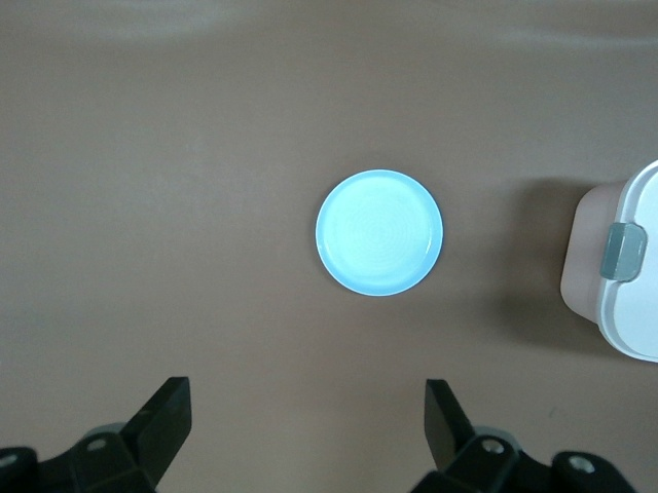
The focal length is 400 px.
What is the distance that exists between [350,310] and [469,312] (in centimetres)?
18.4

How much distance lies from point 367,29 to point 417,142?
18.0 cm

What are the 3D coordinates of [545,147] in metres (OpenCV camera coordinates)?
(0.317, -0.154, 0.588)

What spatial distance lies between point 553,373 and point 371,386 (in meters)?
0.285

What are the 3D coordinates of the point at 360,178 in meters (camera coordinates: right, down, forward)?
(0.041, -0.107, 0.586)

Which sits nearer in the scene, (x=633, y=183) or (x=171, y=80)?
(x=633, y=183)

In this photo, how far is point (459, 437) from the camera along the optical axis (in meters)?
0.114

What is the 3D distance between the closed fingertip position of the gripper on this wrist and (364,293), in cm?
43.8

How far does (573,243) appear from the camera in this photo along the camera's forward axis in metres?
0.571

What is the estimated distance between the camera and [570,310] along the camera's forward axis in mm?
608

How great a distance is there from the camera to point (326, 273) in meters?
0.612

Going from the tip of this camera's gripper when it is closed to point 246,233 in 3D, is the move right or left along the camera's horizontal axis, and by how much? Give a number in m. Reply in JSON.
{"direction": "left", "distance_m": 0.121}

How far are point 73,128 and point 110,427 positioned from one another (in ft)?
1.568

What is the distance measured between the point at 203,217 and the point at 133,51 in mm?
267

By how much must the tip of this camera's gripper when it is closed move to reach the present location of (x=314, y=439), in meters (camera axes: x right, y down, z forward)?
(-0.019, 0.240, 0.472)

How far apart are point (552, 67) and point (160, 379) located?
30.11 inches

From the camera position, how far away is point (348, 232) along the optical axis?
23.62 inches

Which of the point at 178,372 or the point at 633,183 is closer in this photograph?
the point at 633,183

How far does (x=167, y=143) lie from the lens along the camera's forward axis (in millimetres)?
601

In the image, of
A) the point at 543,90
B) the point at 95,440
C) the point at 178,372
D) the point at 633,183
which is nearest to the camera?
the point at 95,440

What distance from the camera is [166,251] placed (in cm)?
61.6

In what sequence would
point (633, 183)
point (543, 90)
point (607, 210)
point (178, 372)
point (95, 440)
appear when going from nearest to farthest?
point (95, 440)
point (633, 183)
point (607, 210)
point (543, 90)
point (178, 372)

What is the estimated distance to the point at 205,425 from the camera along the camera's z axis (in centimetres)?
63.9

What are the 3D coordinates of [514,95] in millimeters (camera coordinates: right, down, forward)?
(268, -230, 583)

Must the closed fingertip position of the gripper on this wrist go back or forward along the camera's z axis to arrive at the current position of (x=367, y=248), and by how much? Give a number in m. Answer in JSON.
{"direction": "forward", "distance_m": 0.437}

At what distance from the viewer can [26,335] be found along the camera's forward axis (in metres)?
0.633

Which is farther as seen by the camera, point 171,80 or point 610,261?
point 171,80
